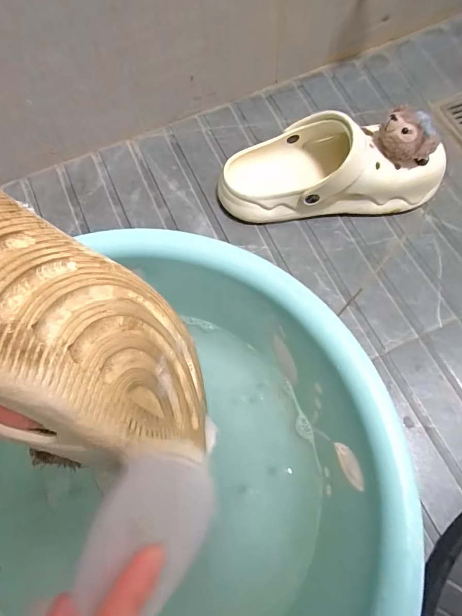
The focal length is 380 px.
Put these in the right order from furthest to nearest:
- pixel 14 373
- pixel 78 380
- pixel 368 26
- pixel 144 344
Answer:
pixel 368 26 → pixel 144 344 → pixel 78 380 → pixel 14 373

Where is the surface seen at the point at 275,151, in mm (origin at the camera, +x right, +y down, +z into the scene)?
(54, -193, 468)

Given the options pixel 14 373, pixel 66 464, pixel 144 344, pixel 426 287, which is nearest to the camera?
pixel 14 373

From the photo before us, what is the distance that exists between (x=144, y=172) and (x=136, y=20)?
0.529 ft

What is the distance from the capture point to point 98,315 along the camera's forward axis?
0.648 feet

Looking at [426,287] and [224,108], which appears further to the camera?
[224,108]

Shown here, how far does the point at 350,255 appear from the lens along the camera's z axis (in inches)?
17.76

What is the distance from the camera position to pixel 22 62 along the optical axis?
0.388 meters

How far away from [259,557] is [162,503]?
0.703 ft

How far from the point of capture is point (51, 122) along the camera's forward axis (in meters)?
0.459

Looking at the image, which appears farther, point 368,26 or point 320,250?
point 368,26

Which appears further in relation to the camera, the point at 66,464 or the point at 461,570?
the point at 461,570

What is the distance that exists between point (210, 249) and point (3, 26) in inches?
11.77

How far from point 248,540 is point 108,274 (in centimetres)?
27.3

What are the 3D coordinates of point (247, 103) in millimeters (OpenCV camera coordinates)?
(24, -290, 539)

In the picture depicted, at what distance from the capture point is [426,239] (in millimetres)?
459

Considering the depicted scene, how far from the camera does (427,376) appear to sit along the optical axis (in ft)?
1.302

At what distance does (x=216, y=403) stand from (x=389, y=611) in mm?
216

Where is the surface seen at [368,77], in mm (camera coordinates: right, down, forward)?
(197, -331, 546)

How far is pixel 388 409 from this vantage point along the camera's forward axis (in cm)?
25.2

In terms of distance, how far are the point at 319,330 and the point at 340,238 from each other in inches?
8.75

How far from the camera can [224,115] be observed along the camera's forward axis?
53.6 centimetres

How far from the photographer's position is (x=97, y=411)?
172 mm
